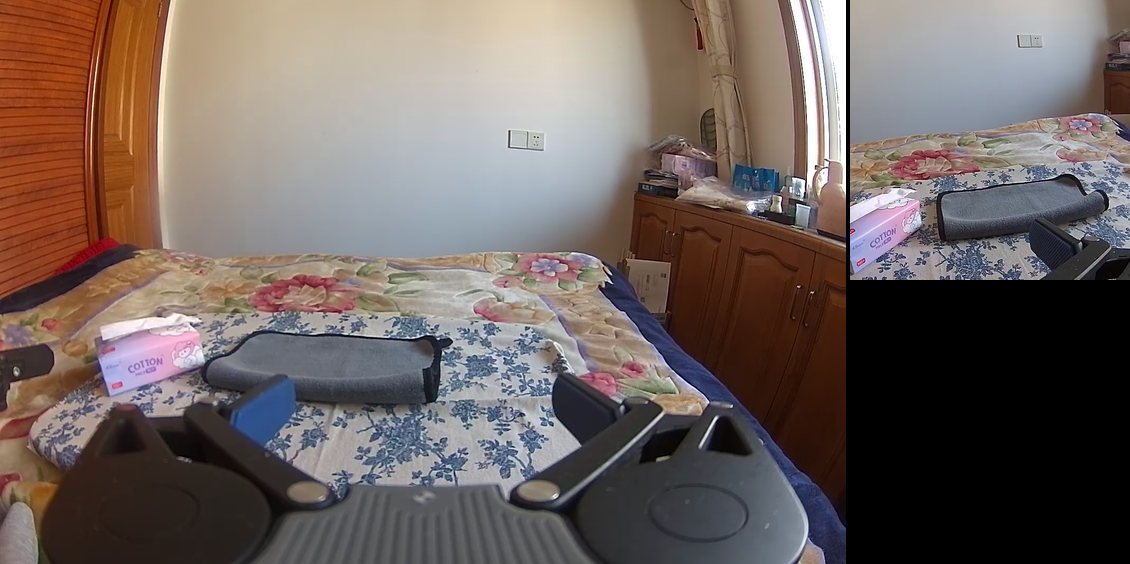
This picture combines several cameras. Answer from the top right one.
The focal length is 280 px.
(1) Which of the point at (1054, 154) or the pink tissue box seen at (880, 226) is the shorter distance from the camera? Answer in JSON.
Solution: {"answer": "pink tissue box seen at (880, 226)"}
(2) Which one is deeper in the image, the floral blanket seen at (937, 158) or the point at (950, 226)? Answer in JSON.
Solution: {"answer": "floral blanket seen at (937, 158)"}
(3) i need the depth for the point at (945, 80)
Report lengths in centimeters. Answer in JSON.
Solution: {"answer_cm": 175.3}
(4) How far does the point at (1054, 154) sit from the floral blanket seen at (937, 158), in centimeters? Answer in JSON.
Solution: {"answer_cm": 36.5}
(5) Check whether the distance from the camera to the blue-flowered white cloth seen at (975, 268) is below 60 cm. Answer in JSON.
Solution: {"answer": true}
